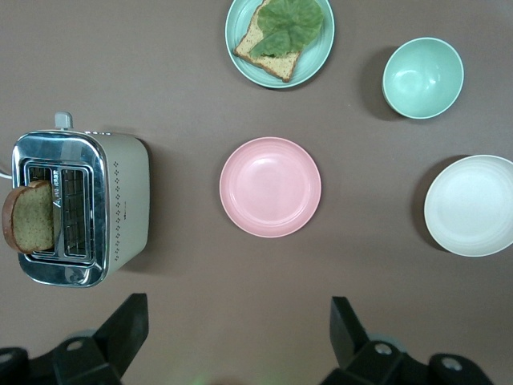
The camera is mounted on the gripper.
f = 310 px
Tell me the width of the pale pink plate at x=270, y=187 in the real world. [cm] Tell me briefly. I'd estimate 20.2 cm.
What is the distance between the camera and the beige plate at x=471, y=205, in cm? Tell me briefly. I'd estimate 59.8 cm.
